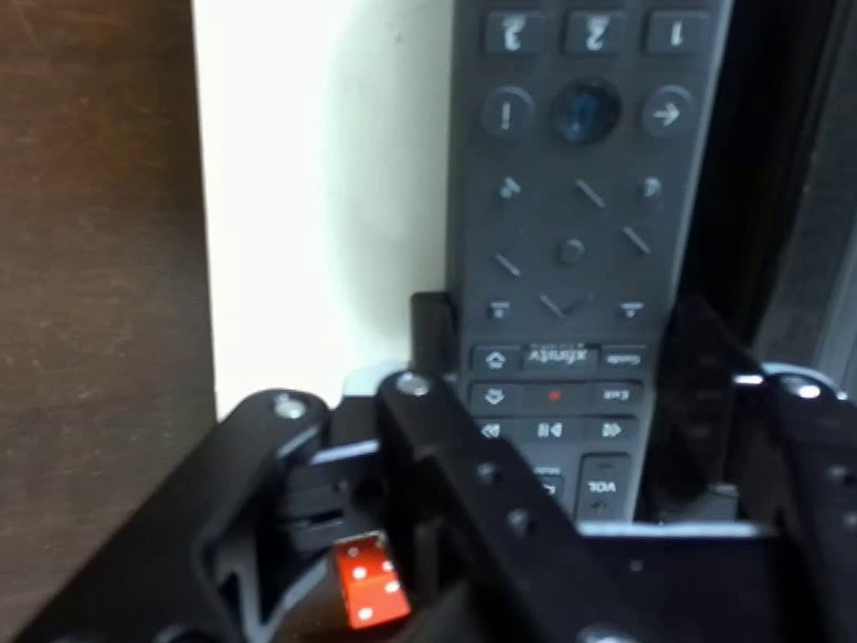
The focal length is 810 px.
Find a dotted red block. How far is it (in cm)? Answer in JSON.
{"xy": [370, 586], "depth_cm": 19.5}
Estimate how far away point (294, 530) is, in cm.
11.7
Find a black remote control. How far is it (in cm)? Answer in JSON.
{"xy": [585, 125], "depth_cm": 14.0}
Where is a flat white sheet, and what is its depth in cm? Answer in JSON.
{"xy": [289, 178], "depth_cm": 15.8}
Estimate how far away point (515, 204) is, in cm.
14.5
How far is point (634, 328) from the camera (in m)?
0.16
